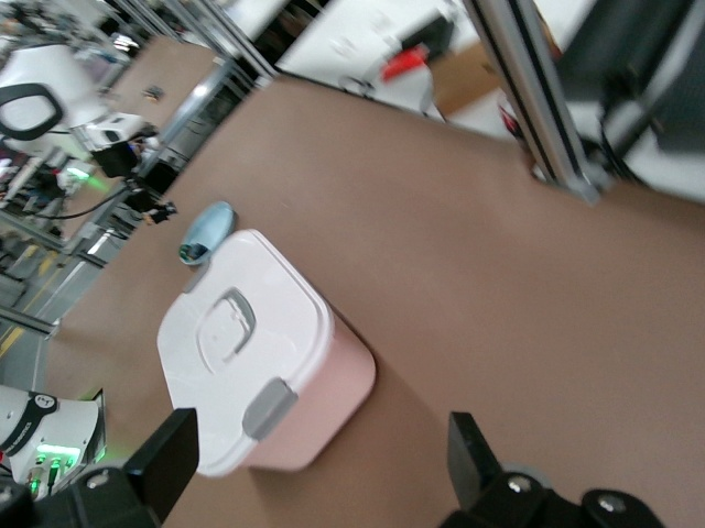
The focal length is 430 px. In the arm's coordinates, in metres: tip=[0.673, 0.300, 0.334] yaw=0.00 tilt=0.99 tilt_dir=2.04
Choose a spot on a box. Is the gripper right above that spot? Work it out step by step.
Box: pixel (236, 367)
Going straight down, the gripper lands: below the picture
Offset right in the picture ≈ -0.272 m
Offset up in the picture ≈ 0.181 m
Picture right, in the arm's axes = (cos(yaw), sin(yaw)) = (cos(0.00), sin(0.00)) = (1.000, 0.000)
Picture up, in the arm's axes = (-sin(yaw), cos(yaw)) = (0.000, 1.000)
Move = offset right * picture right + offset up * picture up = -0.272 * (1.000, 0.000) + 0.181 * (0.000, 1.000) = (-0.272, 0.181) m
New position = tip + move = (0.673, 0.300) + (-0.272, 0.181) = (0.401, 0.481) m
Length of the move = sqrt((-0.272)^2 + 0.181^2) = 0.327 m
Lined up (within 0.02 m)? 0.327 >= 0.02, so no
